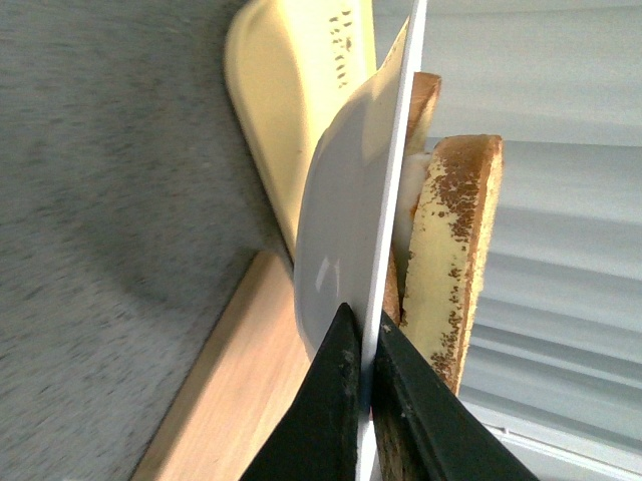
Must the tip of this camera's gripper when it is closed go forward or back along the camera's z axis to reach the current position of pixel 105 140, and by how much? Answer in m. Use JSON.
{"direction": "forward", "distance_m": 0.053}

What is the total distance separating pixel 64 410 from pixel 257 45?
8.28 inches

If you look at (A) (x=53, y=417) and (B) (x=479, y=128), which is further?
(B) (x=479, y=128)

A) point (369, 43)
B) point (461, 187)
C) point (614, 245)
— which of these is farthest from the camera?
point (614, 245)

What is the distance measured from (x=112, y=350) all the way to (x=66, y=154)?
0.282ft

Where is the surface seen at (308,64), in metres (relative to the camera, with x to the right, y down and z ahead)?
(-0.009, -0.139, 0.305)

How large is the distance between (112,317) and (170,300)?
0.035m

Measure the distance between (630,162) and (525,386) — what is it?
71.8cm

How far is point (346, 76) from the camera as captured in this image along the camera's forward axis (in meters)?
0.383

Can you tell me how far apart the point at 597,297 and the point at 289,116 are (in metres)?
0.637

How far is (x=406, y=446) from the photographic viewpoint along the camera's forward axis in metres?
0.070

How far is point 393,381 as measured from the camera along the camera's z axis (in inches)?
2.95

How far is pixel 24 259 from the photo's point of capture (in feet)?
0.437

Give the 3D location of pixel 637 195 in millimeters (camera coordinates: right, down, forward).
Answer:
(388, -62, 486)

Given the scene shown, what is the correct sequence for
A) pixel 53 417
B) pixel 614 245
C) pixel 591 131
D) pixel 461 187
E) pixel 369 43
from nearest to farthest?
pixel 461 187 < pixel 53 417 < pixel 369 43 < pixel 591 131 < pixel 614 245

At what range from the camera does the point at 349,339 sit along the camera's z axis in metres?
0.083

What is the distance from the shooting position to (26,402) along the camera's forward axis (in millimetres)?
143

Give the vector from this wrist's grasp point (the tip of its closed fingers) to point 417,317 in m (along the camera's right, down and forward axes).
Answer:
(0.018, 0.002, 0.016)

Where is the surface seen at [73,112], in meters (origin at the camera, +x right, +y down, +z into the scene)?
(-0.088, -0.048, 0.141)

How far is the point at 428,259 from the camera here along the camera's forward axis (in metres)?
0.114

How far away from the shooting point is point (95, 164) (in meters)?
0.152

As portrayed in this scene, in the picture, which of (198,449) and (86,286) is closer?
(86,286)

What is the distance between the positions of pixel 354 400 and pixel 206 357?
0.187 m

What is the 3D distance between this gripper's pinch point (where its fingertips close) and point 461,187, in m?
0.047

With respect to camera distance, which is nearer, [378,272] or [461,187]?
[378,272]

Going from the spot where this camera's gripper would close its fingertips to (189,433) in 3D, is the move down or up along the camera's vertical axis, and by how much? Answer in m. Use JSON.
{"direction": "down", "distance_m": 0.083}

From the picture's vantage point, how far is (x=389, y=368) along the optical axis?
0.077 meters
